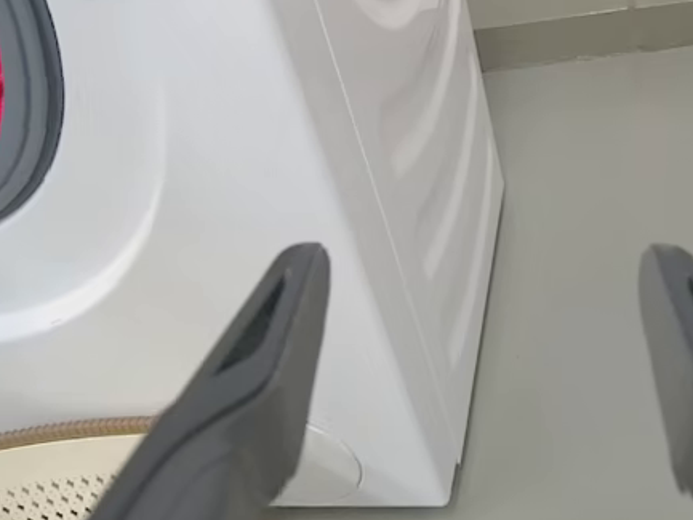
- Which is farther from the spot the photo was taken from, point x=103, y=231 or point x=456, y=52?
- point x=456, y=52
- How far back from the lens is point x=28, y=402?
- 0.632 metres
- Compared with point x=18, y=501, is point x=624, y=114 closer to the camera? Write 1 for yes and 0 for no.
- 0
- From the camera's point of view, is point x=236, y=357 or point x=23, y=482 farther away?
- point x=23, y=482
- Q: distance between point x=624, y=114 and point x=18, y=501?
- 0.815 metres
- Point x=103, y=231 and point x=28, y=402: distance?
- 0.189 metres
